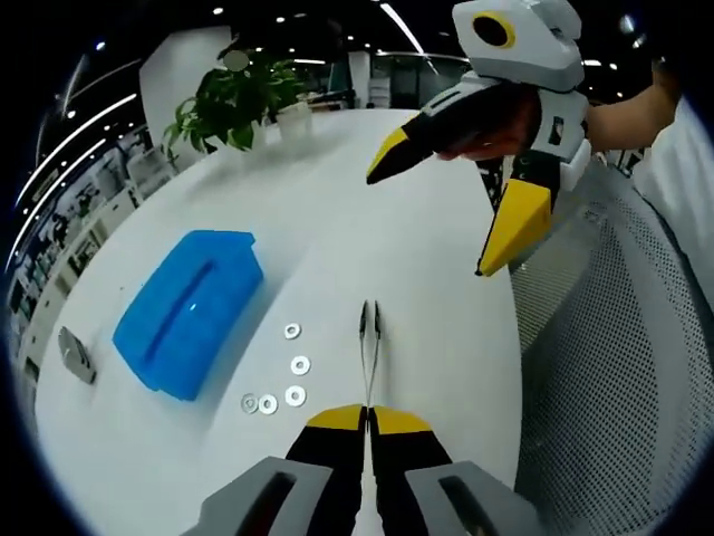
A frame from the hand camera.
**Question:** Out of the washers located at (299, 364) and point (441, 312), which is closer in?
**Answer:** The washers located at (299, 364)

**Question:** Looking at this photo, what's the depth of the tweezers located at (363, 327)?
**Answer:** Around 18.9 centimetres

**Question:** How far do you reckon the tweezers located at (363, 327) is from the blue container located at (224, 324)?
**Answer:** Around 12.8 centimetres

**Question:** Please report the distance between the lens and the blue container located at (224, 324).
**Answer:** Around 18.6 centimetres

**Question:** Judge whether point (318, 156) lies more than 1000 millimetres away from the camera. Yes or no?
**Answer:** No

